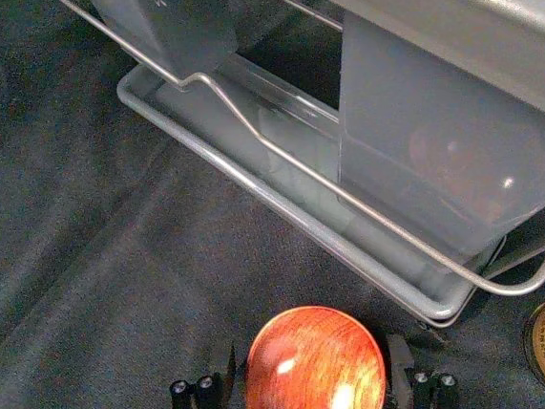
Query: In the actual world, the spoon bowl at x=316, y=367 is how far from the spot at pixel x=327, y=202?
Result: Approximately 8cm.
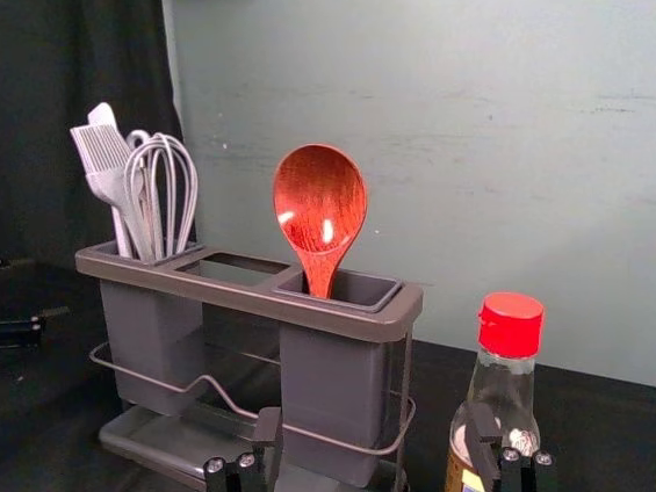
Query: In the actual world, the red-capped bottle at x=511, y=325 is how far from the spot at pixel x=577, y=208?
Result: Approximately 57cm.
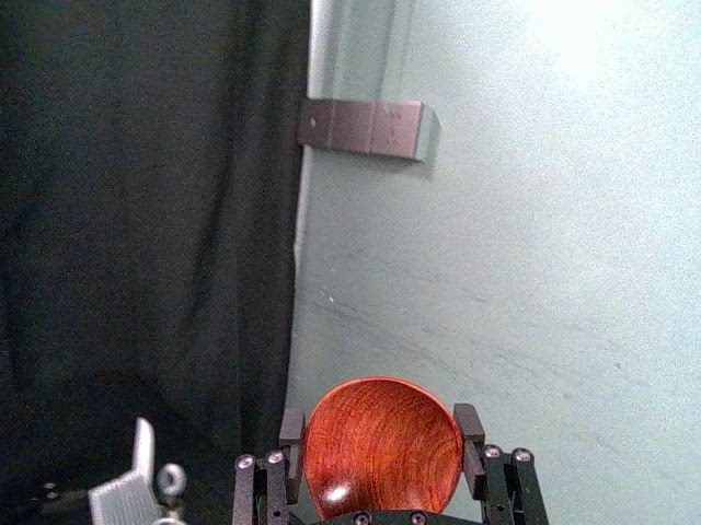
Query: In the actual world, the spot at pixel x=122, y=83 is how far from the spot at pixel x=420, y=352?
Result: Approximately 65cm.
